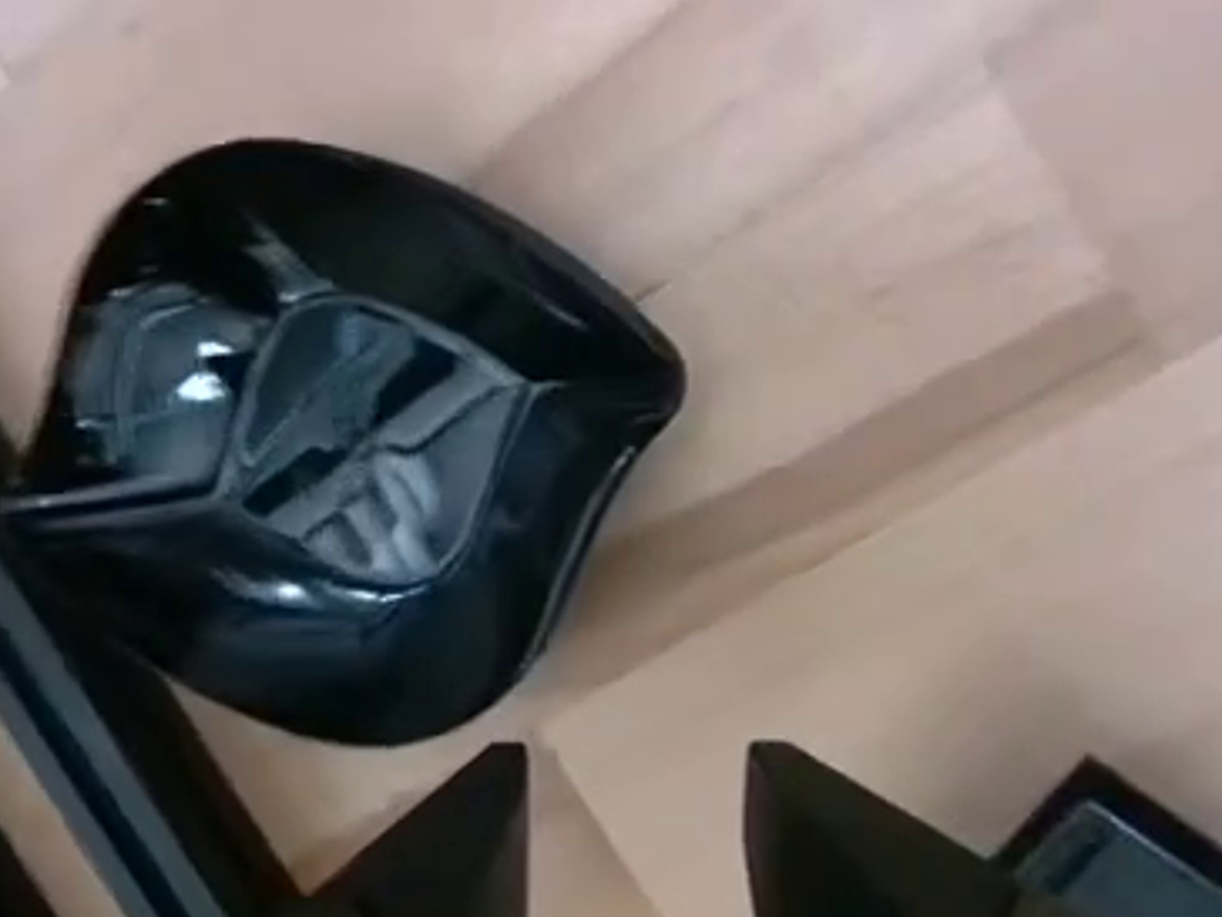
In reality, the glossy black leaf-shaped plate is 0.084 m wide.
The distance between the lens and the glossy black leaf-shaped plate is 0.149 m.
The range from the camera to the worktop is 0.148 m.
